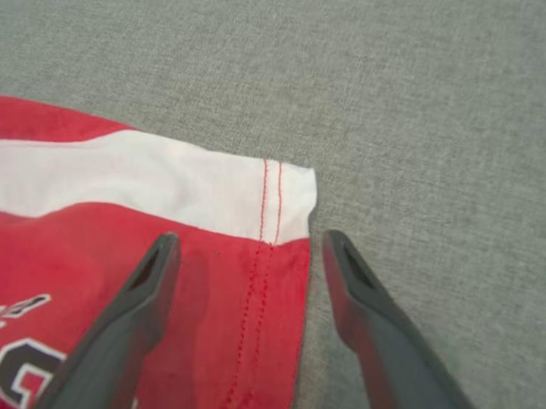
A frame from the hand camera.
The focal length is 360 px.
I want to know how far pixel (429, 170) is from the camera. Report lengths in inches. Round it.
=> 5
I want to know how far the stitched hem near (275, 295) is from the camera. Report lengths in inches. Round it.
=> 5
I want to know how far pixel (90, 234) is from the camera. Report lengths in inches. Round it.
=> 5
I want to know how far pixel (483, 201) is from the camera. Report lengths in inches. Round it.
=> 5
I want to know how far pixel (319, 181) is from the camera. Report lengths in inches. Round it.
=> 5
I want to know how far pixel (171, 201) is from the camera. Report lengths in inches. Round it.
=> 5
